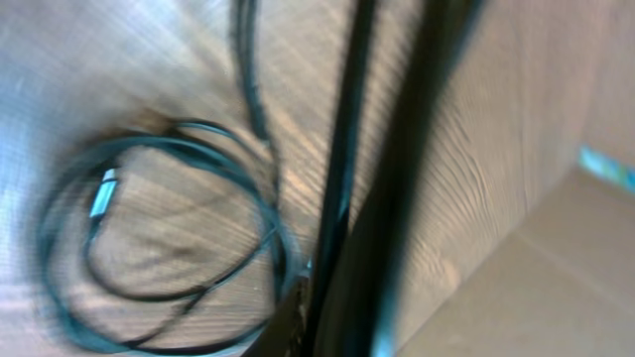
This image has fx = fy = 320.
From the look of it, the spot at pixel <92, 238> is 18.3 centimeters from the camera.
Seen from the camera, the spot at pixel <401, 54> lies at a depth of 23.8 centimeters.
The spot at pixel <401, 54> and the spot at pixel <515, 274> are 67.8 centimeters apart.
The straight-line distance between the spot at pixel <92, 238> and the spot at pixel <204, 164> is 7.5 centimeters.
The spot at pixel <160, 327> is at a depth of 25.6 centimeters.
Comparing the spot at pixel <170, 69> and the spot at pixel <289, 242>, the more distant object is the spot at pixel <289, 242>.
The spot at pixel <289, 242> lies at a distance from the spot at pixel <160, 327> of about 12.3 centimeters.
The spot at pixel <515, 274> is farther from the camera than the spot at pixel <204, 164> by 51.4 centimeters.
